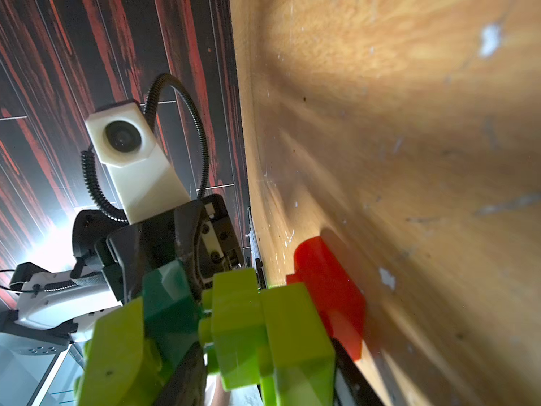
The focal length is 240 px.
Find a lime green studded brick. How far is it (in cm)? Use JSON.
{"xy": [302, 348], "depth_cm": 7.5}
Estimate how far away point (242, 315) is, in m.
0.087
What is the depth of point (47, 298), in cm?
29.5
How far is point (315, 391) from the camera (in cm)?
7.7
